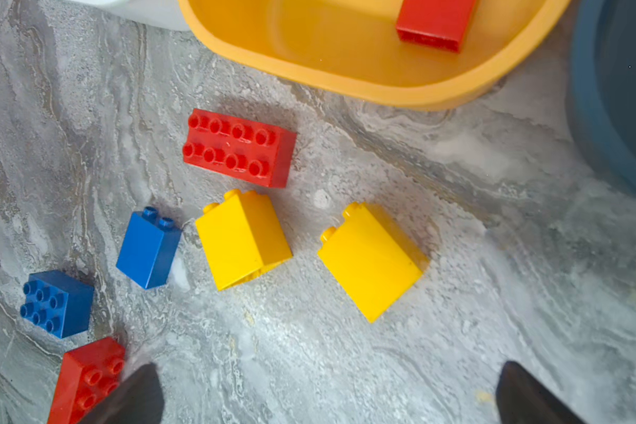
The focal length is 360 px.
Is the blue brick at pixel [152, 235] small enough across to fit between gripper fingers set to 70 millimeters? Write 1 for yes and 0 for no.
1
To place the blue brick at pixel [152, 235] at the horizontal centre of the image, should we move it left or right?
right
